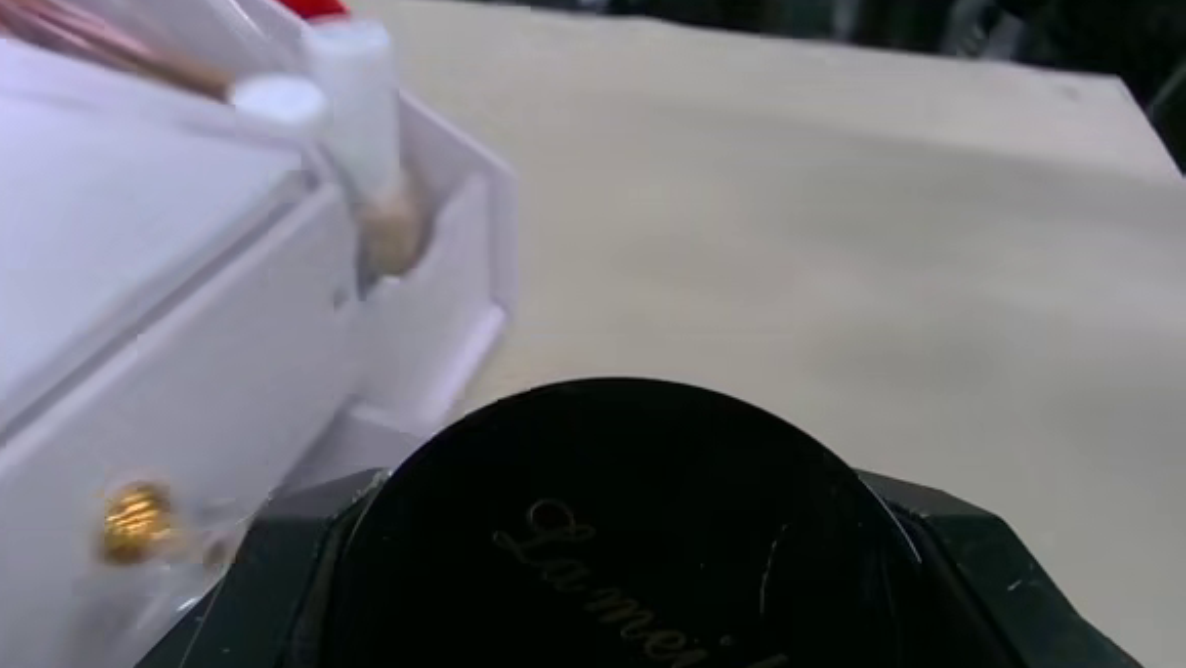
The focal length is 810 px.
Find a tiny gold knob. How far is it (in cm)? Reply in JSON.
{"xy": [136, 519], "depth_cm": 12.6}
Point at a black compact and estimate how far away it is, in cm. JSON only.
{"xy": [633, 662], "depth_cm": 7.0}
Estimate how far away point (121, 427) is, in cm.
12.5
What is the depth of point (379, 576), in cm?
6.9
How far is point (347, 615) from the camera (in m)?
0.067
